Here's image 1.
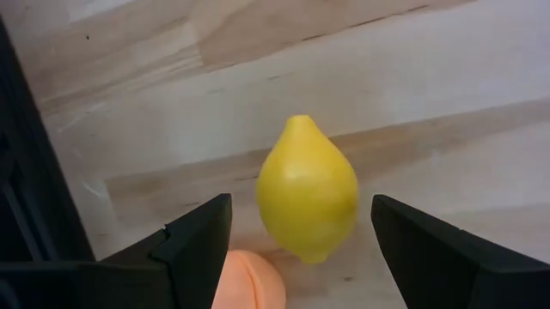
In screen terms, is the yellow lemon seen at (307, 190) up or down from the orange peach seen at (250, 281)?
up

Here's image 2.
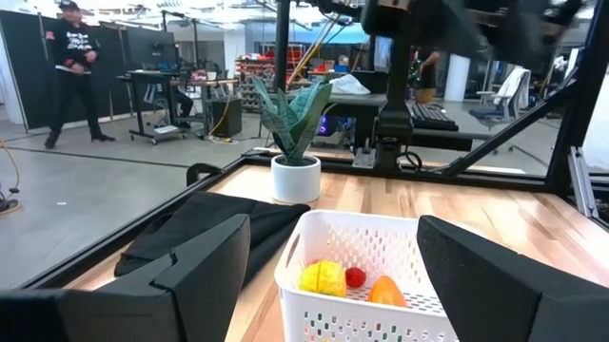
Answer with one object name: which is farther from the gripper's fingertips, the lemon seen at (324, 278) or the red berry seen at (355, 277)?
red berry

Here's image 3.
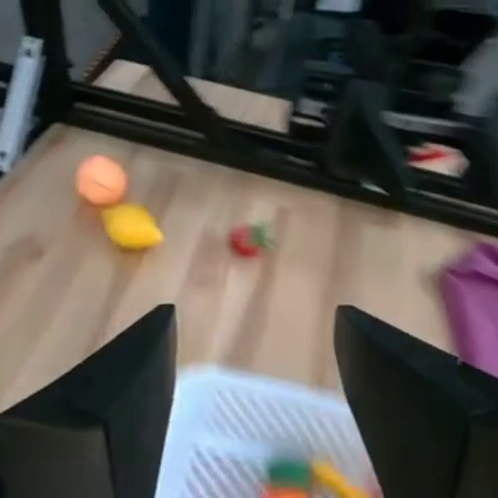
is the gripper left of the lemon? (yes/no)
No

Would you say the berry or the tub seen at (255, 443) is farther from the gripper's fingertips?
berry

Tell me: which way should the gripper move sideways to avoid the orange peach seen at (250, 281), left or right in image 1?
right

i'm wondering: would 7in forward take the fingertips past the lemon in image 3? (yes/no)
No

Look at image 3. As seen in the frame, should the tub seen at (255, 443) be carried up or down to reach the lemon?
up

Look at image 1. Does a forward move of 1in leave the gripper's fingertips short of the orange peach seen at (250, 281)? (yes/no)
No

